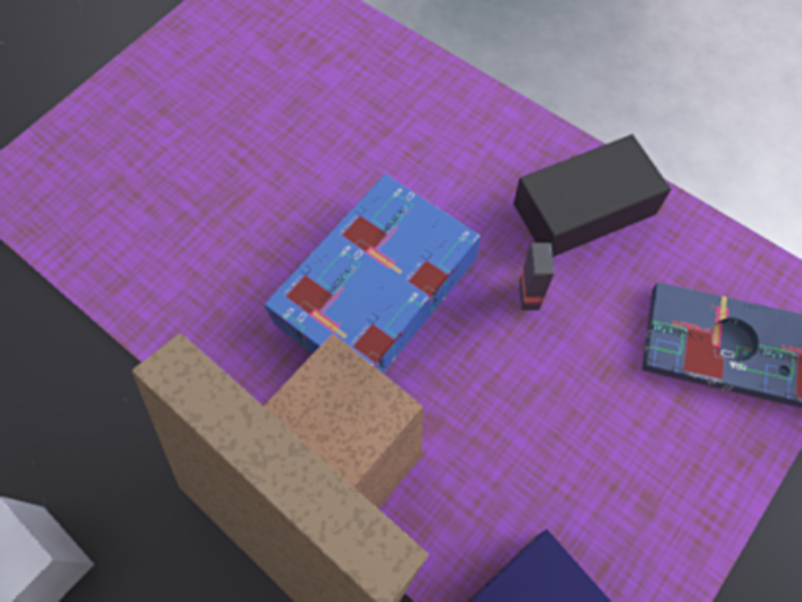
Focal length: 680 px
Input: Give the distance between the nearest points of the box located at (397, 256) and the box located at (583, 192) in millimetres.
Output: 41 millimetres
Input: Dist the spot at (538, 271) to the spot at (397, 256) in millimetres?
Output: 85 millimetres
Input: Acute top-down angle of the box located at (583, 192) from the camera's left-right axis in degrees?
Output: 23 degrees
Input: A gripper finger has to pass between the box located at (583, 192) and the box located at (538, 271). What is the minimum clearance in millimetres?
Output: 17 millimetres
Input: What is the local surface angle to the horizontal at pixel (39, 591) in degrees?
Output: 90 degrees
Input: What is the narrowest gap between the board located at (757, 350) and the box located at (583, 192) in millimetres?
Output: 45 millimetres
